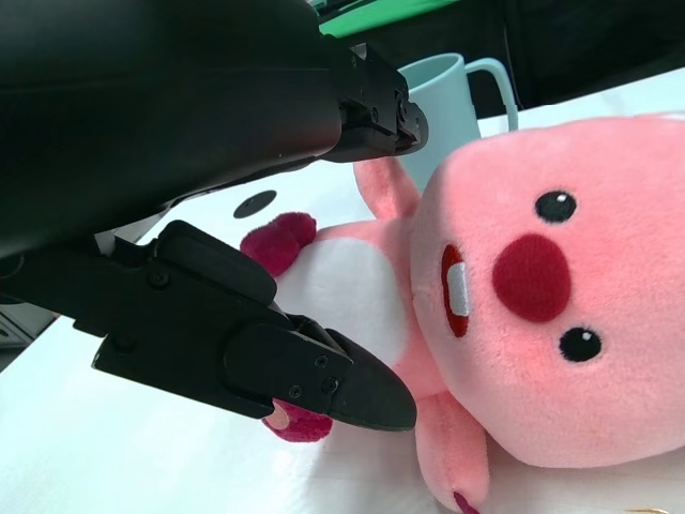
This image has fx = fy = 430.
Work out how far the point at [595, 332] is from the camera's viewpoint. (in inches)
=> roughly 4.1 in
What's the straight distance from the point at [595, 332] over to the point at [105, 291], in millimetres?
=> roughly 110 mm
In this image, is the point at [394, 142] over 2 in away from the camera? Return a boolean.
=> true
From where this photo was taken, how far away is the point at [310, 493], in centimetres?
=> roughly 17.6 cm
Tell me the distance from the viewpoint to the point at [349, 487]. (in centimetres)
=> roughly 17.2 cm
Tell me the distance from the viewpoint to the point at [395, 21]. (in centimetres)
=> roughly 78.7 cm
